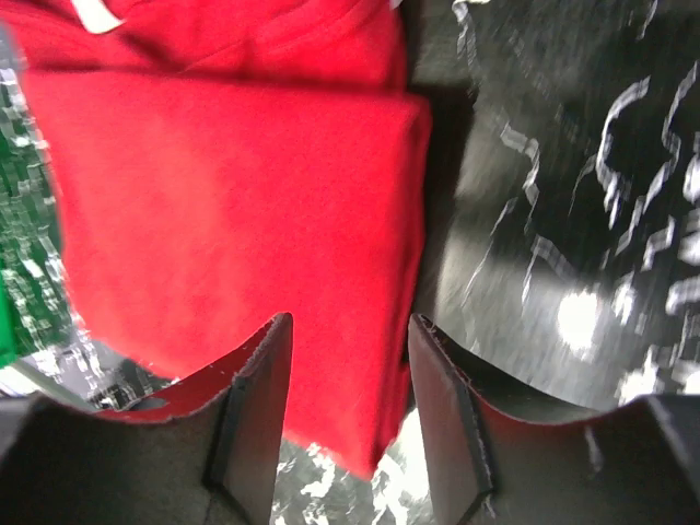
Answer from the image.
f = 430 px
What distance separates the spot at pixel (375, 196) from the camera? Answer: 151 millimetres
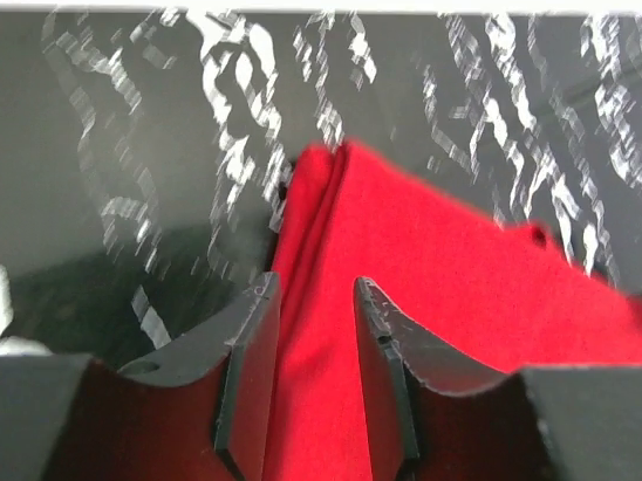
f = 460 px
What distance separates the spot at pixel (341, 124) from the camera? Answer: 252 millimetres
